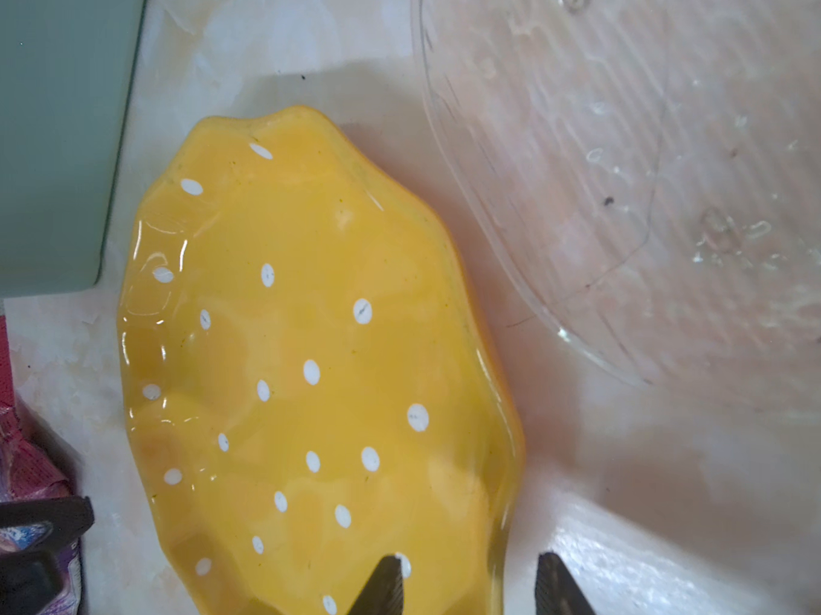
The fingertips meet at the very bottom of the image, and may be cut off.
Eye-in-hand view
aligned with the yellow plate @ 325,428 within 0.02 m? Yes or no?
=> no
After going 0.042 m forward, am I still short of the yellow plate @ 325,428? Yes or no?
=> yes
